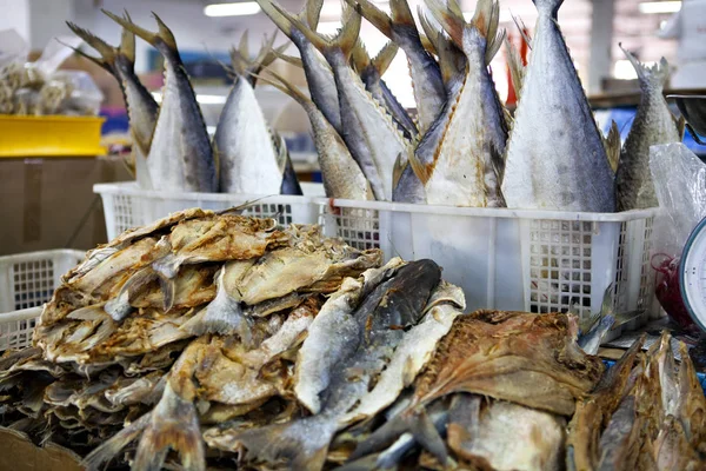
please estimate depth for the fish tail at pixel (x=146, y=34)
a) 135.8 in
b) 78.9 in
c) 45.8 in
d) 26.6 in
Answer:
b
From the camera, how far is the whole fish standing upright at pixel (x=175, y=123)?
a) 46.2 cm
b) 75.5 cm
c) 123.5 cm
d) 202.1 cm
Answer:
d
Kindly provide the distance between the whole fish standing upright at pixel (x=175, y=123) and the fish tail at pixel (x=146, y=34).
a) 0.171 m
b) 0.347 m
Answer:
a
